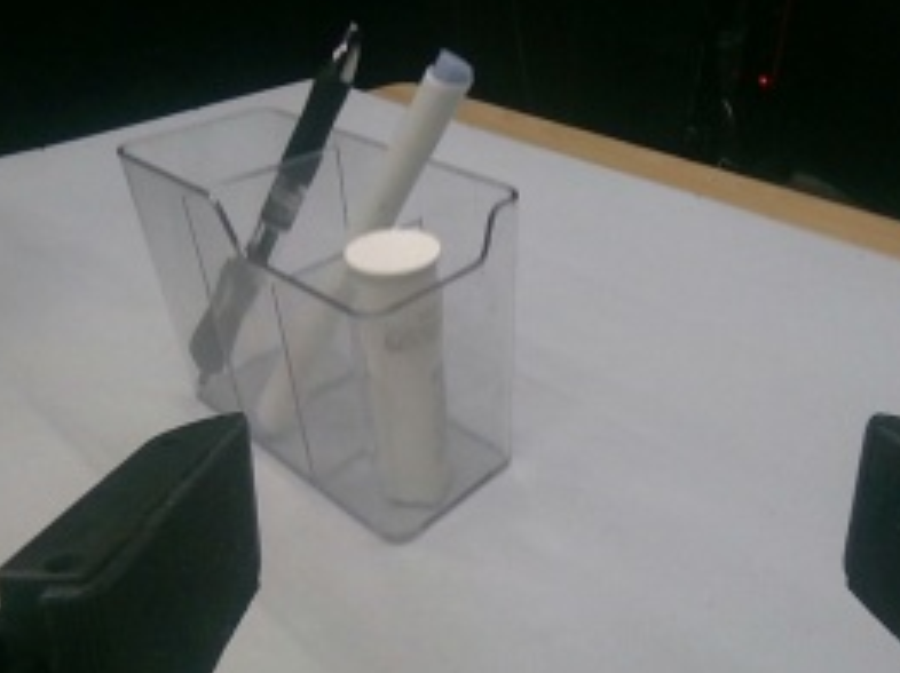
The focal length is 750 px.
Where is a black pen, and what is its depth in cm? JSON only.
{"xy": [235, 293], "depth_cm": 23.0}
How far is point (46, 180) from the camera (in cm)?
49.8
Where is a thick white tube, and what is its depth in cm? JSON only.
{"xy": [393, 259], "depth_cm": 20.3}
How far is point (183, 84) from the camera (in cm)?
93.4
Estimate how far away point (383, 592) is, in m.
0.227
